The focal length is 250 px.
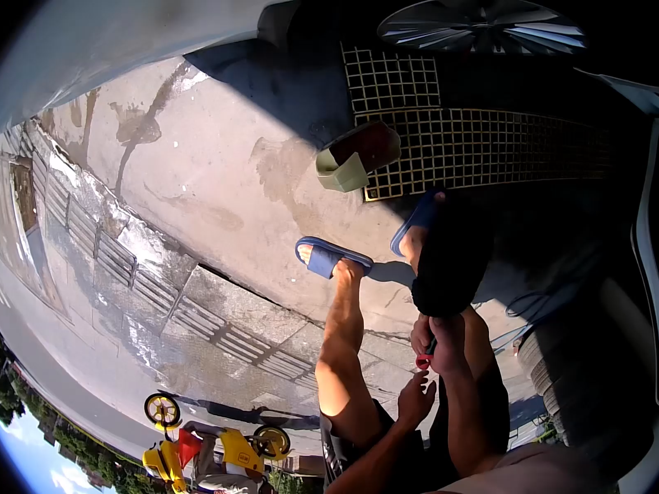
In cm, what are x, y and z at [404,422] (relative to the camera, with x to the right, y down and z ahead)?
(15.3, 36.9, 42.0)

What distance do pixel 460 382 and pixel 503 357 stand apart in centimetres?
181.3

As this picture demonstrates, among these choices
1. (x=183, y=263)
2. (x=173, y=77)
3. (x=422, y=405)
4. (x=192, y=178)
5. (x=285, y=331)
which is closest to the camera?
(x=422, y=405)

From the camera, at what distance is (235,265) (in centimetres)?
98.5

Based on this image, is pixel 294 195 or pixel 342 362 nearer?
pixel 342 362

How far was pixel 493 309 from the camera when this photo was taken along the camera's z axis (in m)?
1.11

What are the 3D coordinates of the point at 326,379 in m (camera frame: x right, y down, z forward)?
(-0.009, 0.281, 0.486)

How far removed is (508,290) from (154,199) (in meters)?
1.68

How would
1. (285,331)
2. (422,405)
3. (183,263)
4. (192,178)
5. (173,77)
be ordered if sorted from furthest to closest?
1. (285,331)
2. (183,263)
3. (192,178)
4. (173,77)
5. (422,405)

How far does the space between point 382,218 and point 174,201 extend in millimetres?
758

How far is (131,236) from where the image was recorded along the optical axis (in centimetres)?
90.0

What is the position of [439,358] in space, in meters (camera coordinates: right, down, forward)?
(0.158, 0.160, 0.314)

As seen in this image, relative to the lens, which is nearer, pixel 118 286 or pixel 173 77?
pixel 173 77

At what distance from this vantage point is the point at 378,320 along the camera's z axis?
119.7 cm

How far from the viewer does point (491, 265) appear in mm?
969

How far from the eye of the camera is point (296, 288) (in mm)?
1034

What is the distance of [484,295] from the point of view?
1050 millimetres

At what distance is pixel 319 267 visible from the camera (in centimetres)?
84.9

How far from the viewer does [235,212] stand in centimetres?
82.1

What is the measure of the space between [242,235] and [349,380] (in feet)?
2.05

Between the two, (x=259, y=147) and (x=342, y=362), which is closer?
(x=342, y=362)

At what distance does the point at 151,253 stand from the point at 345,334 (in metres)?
0.94

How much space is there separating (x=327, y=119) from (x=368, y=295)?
2.490 ft
